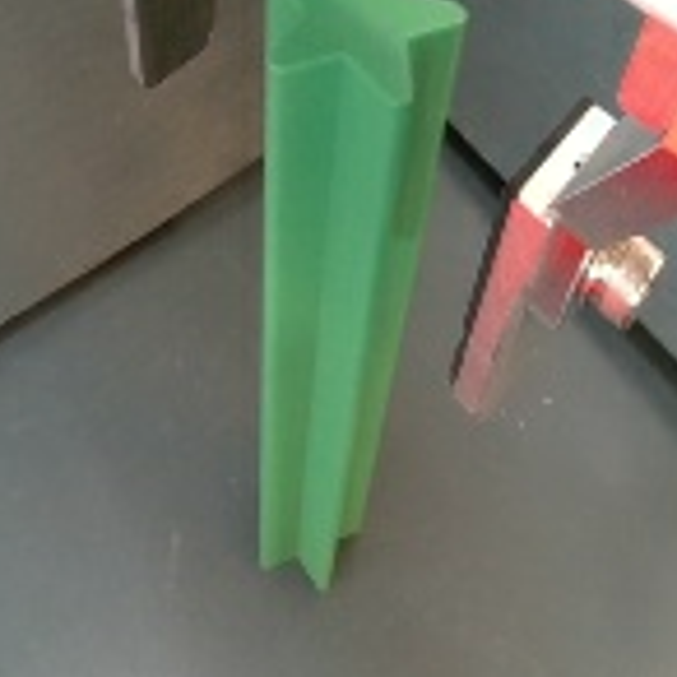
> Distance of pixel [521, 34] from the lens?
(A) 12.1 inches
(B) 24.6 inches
A
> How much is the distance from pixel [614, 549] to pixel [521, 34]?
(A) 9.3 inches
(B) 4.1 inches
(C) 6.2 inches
C
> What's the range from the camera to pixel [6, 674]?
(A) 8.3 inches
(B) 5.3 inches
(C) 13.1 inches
A
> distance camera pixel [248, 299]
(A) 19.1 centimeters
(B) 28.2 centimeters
B
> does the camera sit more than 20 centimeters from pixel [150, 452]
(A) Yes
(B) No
A
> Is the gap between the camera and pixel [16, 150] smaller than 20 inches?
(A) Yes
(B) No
A
